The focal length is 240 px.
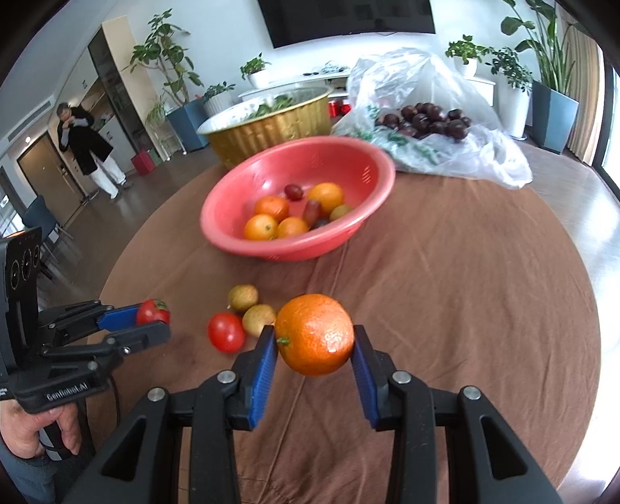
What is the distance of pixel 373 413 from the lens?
6.3 cm

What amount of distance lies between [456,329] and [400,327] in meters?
0.044

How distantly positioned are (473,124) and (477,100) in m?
0.046

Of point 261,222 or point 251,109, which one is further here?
point 251,109

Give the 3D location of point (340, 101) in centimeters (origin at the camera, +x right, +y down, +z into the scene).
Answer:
(24.7, -125.4, 171.7)

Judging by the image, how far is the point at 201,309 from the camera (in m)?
0.219

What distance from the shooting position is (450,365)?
13.4cm

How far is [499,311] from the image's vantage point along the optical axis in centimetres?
14.7

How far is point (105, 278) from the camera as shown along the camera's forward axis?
1.254 m

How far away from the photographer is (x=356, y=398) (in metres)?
0.137

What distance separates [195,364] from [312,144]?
0.276 metres

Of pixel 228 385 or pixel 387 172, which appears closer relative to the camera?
pixel 228 385

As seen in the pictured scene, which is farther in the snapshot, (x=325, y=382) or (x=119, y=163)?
(x=119, y=163)

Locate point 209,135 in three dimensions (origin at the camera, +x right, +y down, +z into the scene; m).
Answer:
(-0.155, -0.183, 0.322)

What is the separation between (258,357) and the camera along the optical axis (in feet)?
0.290

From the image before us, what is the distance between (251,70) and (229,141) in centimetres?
189.6

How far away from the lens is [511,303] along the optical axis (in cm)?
14.7

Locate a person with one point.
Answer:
(87,147)

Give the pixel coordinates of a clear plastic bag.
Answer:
(429, 76)
